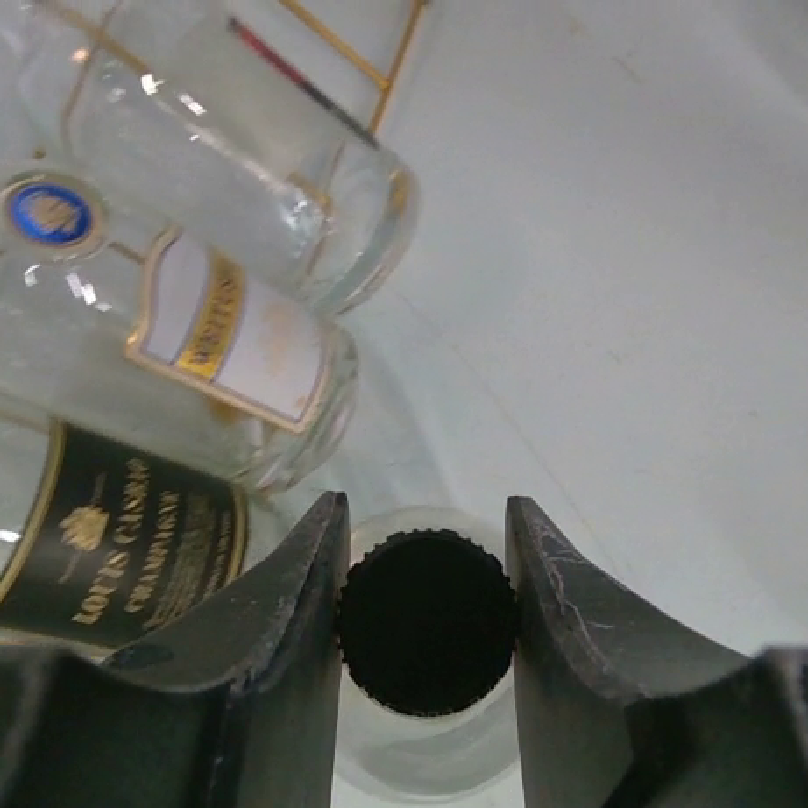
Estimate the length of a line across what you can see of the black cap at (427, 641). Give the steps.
Real span: about 2.7 cm
Opposite edges: (427, 531), (427, 715)
Span in the image = 715 - 531 = 184 px
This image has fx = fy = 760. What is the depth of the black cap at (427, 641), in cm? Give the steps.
Depth = focal length * real span / span in the image = 760 * 2.7 / 184 = 11.2 cm
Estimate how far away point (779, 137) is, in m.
0.447
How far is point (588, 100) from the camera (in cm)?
45.7
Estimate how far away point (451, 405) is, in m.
0.395
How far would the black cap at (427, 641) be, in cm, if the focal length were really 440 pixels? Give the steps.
Depth = focal length * real span / span in the image = 440 * 2.7 / 184 = 6.5 cm
